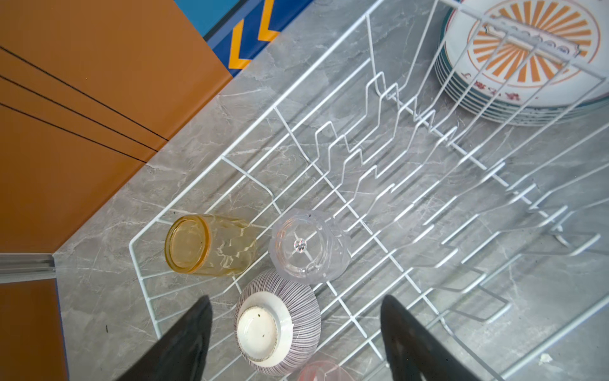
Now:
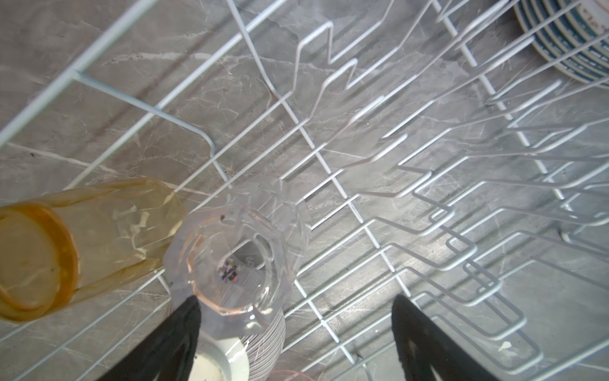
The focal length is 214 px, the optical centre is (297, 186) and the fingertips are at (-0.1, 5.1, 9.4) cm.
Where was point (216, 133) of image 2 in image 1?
[274, 189]
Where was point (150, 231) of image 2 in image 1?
[233, 248]
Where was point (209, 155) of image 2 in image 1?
[270, 201]
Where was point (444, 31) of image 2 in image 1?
[409, 114]
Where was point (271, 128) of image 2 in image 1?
[308, 182]
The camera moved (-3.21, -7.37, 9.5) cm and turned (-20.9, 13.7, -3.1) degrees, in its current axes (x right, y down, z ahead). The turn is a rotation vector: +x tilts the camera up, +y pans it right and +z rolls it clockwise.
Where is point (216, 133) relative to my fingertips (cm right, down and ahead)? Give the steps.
Match in image 1: (274, 189)
Lens distortion: small, but non-square pixels can throw off triangulation
Depth ≈ 21.9 cm
Right of the camera ≈ -8.3 cm
Down from the camera ≈ -5.1 cm
Offset = (right, down, depth) - fingertips = (-8.3, -5.1, 21.9) - (-0.1, 5.1, 9.4) = (-8.2, -10.2, 12.5) cm
Would closing now pinch that exact spot? no
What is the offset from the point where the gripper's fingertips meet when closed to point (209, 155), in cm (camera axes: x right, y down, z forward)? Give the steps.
Match in image 1: (270, 201)
Lens distortion: small, but non-square pixels can throw off triangulation
Depth ≈ 22.2 cm
Right of the camera ≈ -9.1 cm
Down from the camera ≈ -3.0 cm
Offset = (right, down, depth) - fingertips = (-9.1, -3.0, 22.2) - (-0.1, 5.1, 9.4) = (-9.0, -8.1, 12.8) cm
Would closing now pinch that exact spot? no
